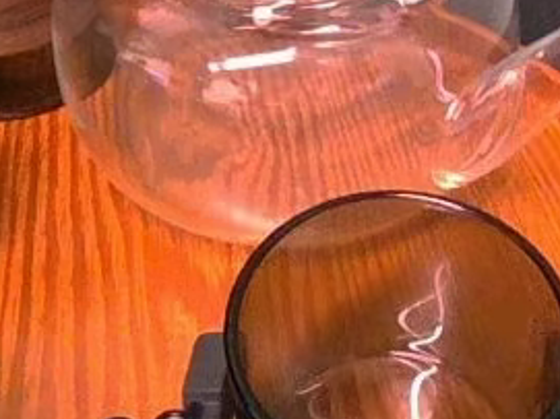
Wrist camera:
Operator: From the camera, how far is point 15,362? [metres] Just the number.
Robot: 0.23
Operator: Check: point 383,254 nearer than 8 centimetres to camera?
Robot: no
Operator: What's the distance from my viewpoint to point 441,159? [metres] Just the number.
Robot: 0.22
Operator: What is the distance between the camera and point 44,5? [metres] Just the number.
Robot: 0.27
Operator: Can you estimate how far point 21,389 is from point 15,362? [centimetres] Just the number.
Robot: 1
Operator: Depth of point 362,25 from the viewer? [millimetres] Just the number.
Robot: 207
